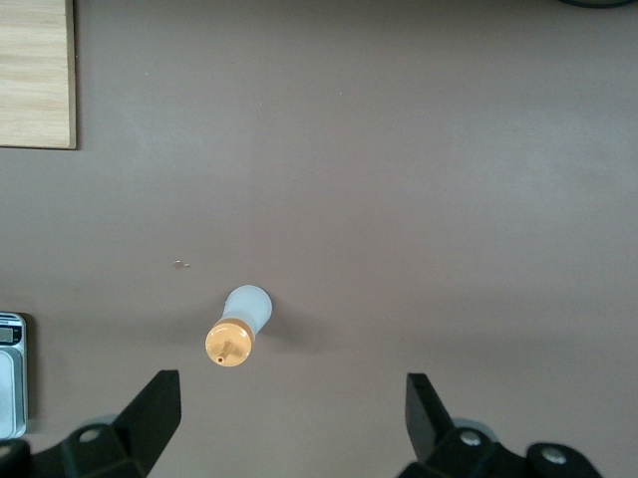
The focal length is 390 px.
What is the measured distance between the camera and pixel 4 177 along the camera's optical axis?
587 mm

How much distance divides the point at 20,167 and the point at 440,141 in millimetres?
638

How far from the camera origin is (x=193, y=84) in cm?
56.7

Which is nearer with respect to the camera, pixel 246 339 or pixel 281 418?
pixel 246 339

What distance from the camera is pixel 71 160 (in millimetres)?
583

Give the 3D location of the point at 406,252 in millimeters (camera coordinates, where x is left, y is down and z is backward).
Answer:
(-129, 18, -588)

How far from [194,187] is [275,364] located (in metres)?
0.30

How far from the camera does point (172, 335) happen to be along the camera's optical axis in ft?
2.00

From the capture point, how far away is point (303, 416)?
2.034 ft

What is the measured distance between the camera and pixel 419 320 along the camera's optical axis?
1.965 feet

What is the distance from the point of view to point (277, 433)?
0.62 m

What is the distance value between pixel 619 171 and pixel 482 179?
20.3 centimetres

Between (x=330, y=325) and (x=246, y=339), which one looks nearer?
(x=246, y=339)

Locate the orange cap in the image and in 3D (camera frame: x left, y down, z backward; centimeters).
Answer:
(226, 344), at (10.7, 11.7, -43.7)

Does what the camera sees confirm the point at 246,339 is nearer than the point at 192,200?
Yes

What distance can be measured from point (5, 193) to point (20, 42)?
0.22 m

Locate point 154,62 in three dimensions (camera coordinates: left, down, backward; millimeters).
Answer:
(247, -264, -564)

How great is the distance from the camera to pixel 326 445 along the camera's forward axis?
625 millimetres
